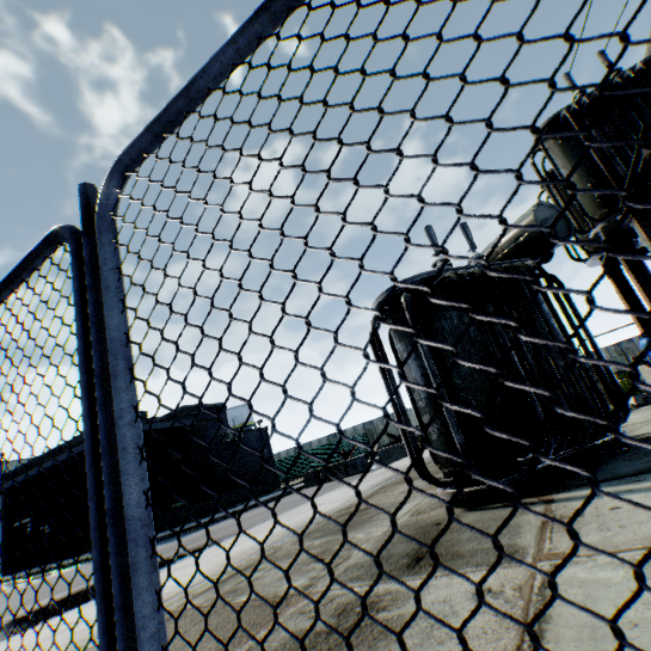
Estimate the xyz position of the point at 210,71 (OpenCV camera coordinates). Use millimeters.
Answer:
(-339, -754, 1120)

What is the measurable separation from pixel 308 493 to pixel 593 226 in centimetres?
1510

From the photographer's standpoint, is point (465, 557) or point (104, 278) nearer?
point (104, 278)

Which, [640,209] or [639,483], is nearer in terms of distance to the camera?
[639,483]

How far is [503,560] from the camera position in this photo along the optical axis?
272cm

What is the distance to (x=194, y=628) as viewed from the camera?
3.39 meters

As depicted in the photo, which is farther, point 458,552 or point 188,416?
point 188,416

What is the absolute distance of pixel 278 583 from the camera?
13.0 feet

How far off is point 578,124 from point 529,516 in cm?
821

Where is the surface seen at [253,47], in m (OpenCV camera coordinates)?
(-0.20, -0.80, 1.08)

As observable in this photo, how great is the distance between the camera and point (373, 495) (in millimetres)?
8452

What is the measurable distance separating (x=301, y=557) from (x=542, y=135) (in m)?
5.26

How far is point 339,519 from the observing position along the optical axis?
671 centimetres

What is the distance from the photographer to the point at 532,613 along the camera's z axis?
196 centimetres

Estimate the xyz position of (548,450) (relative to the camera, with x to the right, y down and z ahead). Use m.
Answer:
(2.52, 1.41, 4.31)

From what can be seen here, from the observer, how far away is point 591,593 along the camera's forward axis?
1.97 metres

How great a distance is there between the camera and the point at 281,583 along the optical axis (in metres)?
3.92

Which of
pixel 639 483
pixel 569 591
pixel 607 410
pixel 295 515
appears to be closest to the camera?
pixel 569 591

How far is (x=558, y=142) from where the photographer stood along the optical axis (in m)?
8.64

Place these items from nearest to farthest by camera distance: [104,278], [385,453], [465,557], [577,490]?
[104,278] < [465,557] < [577,490] < [385,453]

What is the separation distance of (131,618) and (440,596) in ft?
7.05

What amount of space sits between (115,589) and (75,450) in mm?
27375

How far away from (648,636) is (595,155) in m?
8.82
